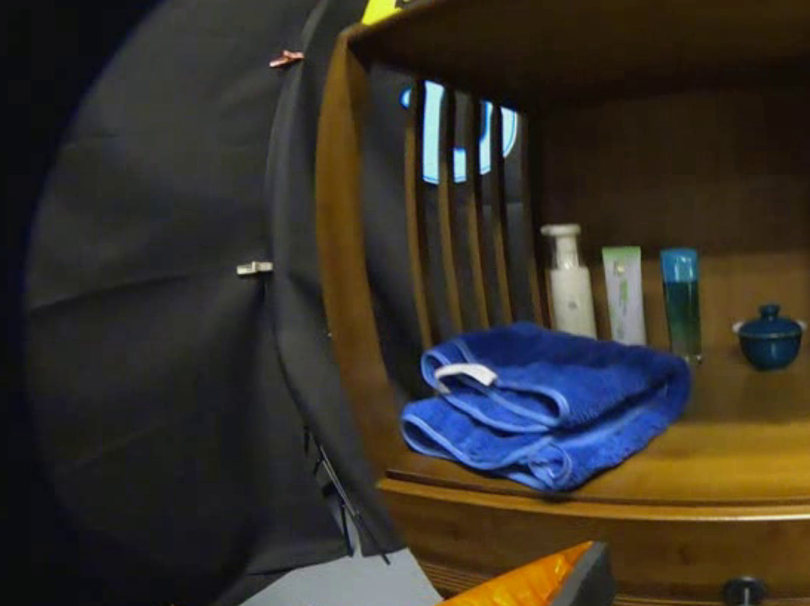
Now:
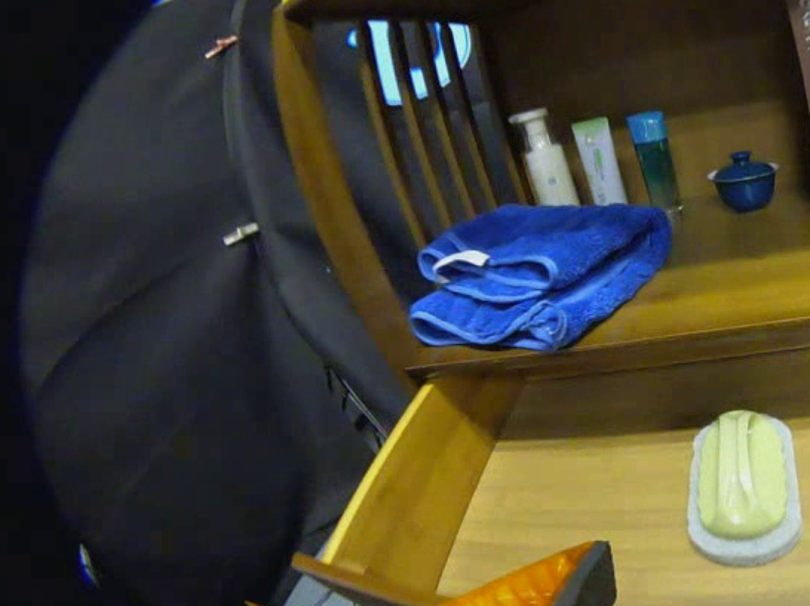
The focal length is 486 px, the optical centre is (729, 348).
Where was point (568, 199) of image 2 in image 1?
[586, 329]
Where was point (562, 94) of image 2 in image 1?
[599, 211]
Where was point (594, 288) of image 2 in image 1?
[604, 434]
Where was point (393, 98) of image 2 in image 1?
[431, 175]
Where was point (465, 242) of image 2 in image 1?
[474, 353]
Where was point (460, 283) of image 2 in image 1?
[461, 397]
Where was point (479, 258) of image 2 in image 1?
[487, 376]
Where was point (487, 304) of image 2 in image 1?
[486, 427]
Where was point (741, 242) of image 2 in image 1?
[760, 401]
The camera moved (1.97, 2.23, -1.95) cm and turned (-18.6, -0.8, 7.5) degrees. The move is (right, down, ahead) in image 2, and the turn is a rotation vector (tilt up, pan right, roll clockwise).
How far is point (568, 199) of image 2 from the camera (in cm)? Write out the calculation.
In image 1: (586, 329)
Lens distortion: too large to triangulate
Depth by eye ≈ 49.3 cm
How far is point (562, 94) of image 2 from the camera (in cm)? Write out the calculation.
In image 1: (599, 211)
Lens distortion: too large to triangulate
Depth by eye ≈ 50.4 cm
